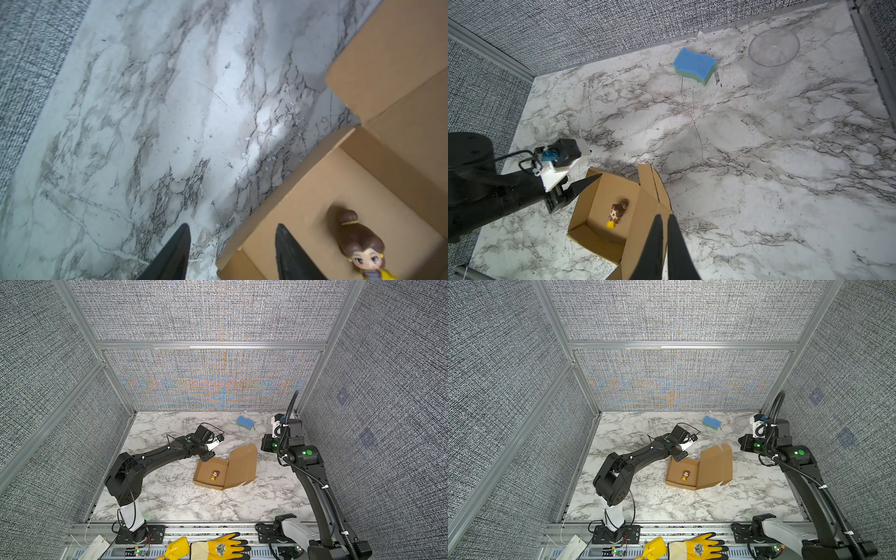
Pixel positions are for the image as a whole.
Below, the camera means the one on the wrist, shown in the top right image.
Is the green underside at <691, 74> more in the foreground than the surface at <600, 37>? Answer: Yes.
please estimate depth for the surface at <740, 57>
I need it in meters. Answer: I'd say 0.41 m.
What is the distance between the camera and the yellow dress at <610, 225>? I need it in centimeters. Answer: Roughly 38 cm.
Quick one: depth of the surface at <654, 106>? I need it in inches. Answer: I'd say 18 in.
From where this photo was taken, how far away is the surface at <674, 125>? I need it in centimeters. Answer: 42 cm.
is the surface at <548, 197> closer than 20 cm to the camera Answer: No.
